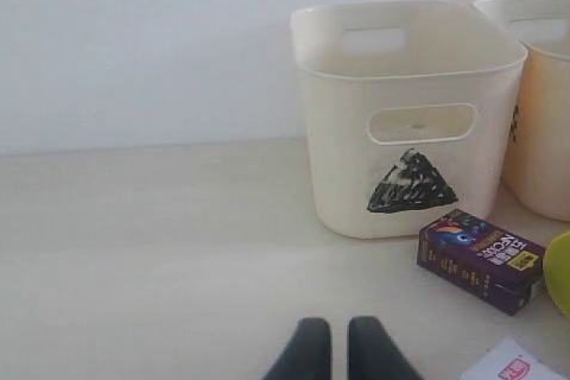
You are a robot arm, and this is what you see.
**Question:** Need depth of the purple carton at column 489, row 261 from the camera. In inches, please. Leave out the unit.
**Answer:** 15.7

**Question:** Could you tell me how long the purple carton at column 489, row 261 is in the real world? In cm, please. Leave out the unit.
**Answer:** 9.2

